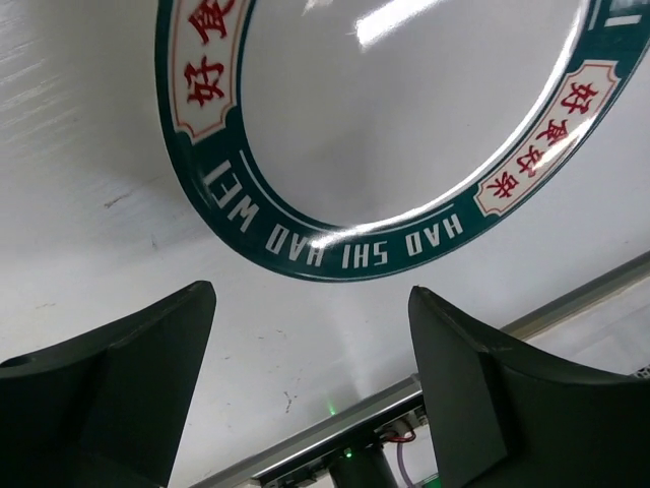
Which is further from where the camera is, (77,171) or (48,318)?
(48,318)

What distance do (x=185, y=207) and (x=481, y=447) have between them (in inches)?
5.09

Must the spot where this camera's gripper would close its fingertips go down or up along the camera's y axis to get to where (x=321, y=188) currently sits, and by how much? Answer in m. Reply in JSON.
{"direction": "up", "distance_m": 0.040}

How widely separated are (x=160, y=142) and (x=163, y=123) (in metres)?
0.03

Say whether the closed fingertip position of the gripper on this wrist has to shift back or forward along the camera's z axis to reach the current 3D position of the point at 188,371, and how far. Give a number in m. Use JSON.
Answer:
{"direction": "back", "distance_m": 0.026}

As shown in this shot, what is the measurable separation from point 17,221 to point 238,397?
0.19 m

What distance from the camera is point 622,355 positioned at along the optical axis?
61.2cm

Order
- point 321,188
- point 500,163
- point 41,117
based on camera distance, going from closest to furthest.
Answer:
1. point 41,117
2. point 321,188
3. point 500,163

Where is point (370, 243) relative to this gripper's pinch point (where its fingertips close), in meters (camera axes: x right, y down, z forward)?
(0.027, -0.019, 0.036)

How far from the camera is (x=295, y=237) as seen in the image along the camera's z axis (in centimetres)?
16.5

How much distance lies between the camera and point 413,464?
1.859 feet

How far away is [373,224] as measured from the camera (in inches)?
7.18

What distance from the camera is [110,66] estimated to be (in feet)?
0.38

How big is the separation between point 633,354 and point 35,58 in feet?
2.67

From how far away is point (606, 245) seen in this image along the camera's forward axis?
32.5cm

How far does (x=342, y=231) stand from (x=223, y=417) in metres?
0.20

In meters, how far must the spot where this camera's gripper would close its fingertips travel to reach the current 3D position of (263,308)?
0.08

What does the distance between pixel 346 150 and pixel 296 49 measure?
44 mm

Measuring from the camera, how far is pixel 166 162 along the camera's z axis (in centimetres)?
14.1

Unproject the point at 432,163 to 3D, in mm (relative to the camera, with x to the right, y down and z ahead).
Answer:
(46, -37, 173)

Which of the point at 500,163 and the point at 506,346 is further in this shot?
the point at 500,163

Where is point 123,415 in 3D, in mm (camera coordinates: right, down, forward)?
(-43, 36, 85)

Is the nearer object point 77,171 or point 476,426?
point 476,426

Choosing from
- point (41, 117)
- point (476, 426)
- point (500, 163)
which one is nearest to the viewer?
point (476, 426)

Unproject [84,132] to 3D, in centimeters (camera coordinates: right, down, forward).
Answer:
(-7.6, -3.6, 12.5)

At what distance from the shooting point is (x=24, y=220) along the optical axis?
138mm

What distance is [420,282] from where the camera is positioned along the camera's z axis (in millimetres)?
260
